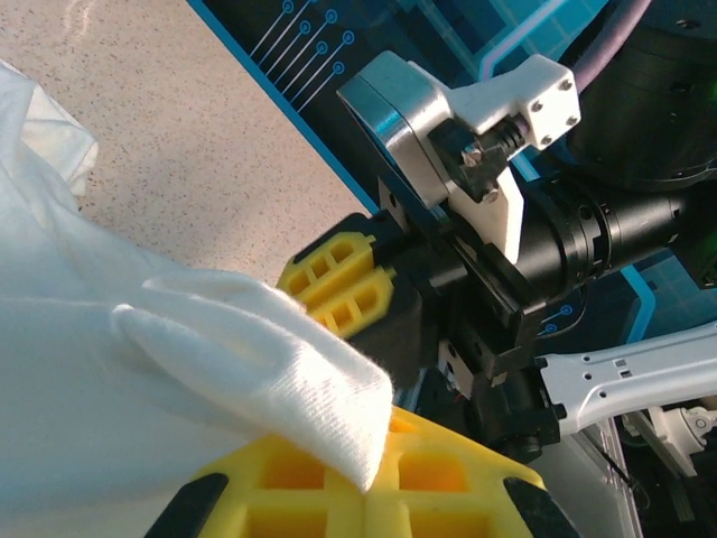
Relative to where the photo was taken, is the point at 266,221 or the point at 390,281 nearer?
the point at 390,281

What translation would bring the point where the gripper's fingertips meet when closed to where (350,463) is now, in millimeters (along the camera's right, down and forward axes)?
(-3, -5, -27)

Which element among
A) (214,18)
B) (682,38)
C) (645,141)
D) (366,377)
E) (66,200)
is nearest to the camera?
(366,377)

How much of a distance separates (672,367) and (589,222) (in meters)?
0.267

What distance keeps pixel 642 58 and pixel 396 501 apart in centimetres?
16.2

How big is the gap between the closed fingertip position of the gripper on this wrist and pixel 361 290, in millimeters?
82

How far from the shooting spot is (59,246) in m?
0.277

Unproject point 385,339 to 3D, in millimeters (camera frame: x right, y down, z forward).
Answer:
(10, 26, 163)

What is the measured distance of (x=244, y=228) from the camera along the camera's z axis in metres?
0.452

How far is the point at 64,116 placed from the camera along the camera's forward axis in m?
0.344

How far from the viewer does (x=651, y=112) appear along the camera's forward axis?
153 millimetres

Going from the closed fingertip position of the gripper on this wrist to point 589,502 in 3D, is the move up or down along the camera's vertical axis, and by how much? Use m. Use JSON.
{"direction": "down", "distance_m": 0.343}

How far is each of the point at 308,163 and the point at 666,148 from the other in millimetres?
500

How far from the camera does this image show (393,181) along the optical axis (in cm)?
20.0

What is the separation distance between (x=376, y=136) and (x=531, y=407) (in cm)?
33.6

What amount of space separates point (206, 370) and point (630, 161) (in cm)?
17.3

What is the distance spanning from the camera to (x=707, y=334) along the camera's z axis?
1.234ft

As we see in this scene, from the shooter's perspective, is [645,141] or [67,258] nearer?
[645,141]

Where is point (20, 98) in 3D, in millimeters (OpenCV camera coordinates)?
(-241, -122, 308)

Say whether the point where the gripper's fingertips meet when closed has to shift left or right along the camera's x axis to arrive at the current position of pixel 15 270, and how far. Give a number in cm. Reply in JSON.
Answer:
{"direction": "left", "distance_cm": 20.0}

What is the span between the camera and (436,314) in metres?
0.175

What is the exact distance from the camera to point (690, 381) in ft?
1.193

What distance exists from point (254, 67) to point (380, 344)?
2.025 feet

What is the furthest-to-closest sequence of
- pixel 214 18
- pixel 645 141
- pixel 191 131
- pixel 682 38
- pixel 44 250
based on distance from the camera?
pixel 214 18
pixel 191 131
pixel 44 250
pixel 645 141
pixel 682 38

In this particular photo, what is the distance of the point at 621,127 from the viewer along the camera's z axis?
16.2cm

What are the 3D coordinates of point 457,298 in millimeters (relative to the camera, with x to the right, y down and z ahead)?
(39, 12, 172)

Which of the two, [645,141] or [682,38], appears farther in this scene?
[645,141]
